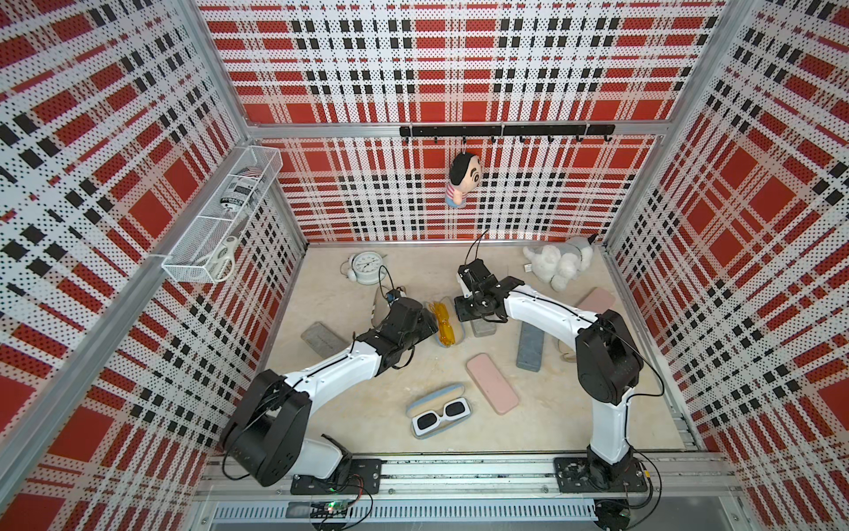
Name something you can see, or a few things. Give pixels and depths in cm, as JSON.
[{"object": "pink open glasses case", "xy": [498, 390], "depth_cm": 85.8}, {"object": "white plush toy", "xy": [549, 264], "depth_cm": 105.2}]
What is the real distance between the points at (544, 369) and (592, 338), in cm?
45.0
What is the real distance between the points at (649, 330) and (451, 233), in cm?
76.0
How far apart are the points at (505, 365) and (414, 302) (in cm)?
37.3
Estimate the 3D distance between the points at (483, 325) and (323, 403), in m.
0.562
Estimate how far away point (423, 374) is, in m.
0.915
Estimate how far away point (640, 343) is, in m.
0.992
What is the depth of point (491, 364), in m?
0.907
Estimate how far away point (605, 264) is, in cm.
119.0
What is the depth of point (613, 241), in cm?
123.4
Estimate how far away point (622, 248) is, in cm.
120.2
